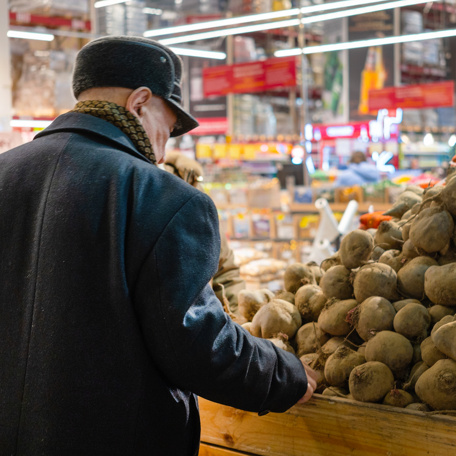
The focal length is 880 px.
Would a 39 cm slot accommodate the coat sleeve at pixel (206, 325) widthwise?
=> yes
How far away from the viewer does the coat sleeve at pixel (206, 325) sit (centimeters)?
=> roughly 193.8 cm
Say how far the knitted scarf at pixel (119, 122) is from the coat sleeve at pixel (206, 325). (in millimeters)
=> roughly 516 mm
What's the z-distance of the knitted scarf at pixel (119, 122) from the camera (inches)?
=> roughly 80.5 in
